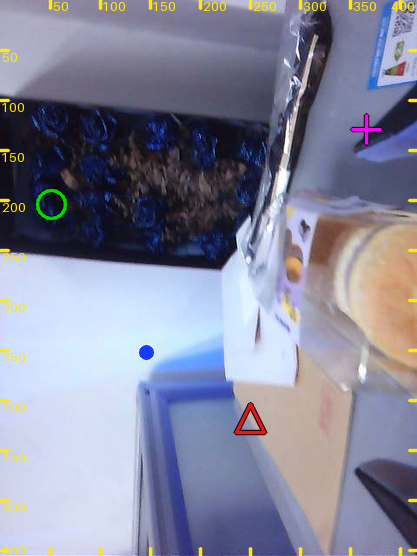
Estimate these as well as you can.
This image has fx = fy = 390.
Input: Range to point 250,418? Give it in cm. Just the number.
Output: 41.8
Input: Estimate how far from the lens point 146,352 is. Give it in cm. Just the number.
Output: 78.0
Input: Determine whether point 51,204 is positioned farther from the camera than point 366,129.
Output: Yes.
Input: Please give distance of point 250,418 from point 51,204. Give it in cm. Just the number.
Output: 41.7
